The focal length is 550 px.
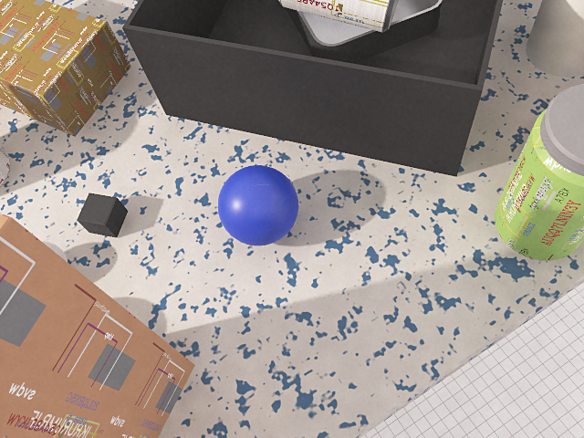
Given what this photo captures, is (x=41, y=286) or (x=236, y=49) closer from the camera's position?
(x=41, y=286)

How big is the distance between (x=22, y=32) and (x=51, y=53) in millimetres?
50

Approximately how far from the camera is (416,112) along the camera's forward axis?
44.1cm

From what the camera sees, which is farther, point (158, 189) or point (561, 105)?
point (158, 189)

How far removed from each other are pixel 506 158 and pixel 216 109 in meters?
0.277

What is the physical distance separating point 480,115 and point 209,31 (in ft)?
1.007

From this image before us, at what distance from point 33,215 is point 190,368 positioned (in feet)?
0.755

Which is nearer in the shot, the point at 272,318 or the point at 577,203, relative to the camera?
the point at 577,203

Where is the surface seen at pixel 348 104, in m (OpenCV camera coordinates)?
(0.047, -0.096, 0.460)

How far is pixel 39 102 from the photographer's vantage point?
53.6cm

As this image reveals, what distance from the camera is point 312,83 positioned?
45.1 cm

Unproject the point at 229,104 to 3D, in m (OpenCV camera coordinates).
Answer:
(-0.059, -0.108, 0.518)

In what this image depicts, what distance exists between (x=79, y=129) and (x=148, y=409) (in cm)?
31.8

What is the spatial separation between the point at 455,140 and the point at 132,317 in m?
0.293

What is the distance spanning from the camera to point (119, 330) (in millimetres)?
319

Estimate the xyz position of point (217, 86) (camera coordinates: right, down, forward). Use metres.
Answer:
(-0.068, -0.121, 0.498)

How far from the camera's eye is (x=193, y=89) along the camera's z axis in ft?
1.692

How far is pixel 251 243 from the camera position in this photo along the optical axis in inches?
18.08

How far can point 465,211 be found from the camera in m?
0.486

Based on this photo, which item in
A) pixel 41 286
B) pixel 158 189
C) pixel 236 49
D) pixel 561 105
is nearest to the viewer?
pixel 41 286

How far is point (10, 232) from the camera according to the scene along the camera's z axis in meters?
0.215

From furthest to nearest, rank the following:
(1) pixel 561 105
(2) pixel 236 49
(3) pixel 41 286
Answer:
(2) pixel 236 49
(1) pixel 561 105
(3) pixel 41 286

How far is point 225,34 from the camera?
0.613 meters
